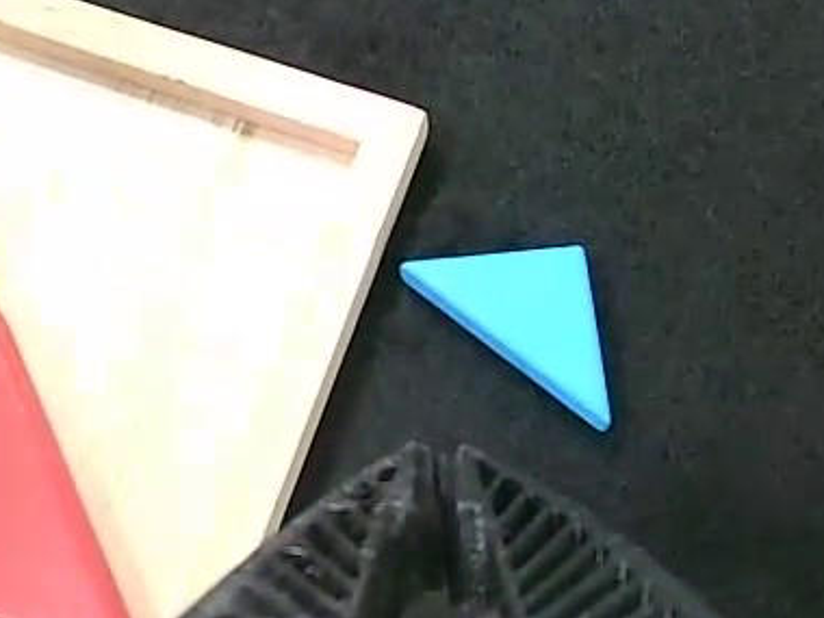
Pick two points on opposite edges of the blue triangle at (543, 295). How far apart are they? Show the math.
Real size ≈ 2.6 cm
Endpoints: (499, 354), (582, 246)
Apparent size = √((582 - 499)² + (354 - 246)²) = 136 px
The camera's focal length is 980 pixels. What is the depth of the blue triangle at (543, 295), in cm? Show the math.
Distance = focal length × real size / apparent size = 980 × 2.6 / 136 = 18.7 cm
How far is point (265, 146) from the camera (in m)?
0.188
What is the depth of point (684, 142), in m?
0.198
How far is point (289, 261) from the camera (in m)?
0.182
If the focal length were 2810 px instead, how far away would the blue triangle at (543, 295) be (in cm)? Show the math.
Distance = focal length × real size / apparent size = 2810 × 2.6 / 136 = 53.7 cm
